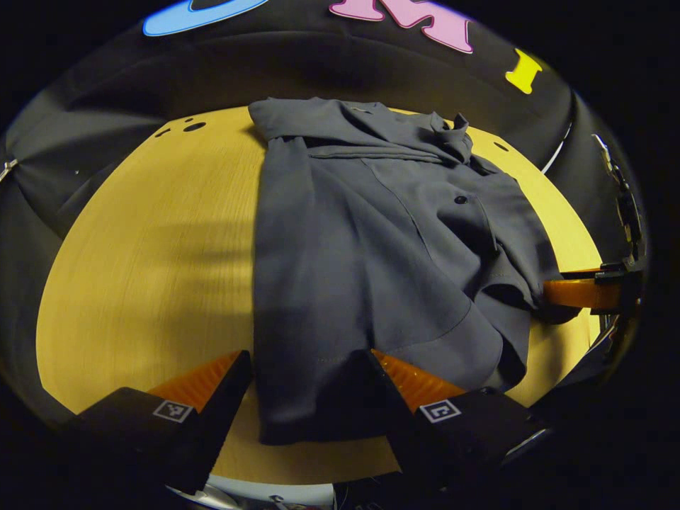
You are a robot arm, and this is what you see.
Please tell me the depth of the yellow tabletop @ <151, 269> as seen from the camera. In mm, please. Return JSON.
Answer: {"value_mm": 154}
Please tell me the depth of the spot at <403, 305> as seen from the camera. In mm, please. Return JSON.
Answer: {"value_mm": 158}
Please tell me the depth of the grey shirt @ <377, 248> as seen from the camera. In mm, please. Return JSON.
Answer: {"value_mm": 182}
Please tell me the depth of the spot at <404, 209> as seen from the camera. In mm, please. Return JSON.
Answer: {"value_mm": 214}
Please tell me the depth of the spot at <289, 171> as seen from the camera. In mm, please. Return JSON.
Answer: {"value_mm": 227}
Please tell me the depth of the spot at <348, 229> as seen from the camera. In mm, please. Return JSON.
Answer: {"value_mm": 192}
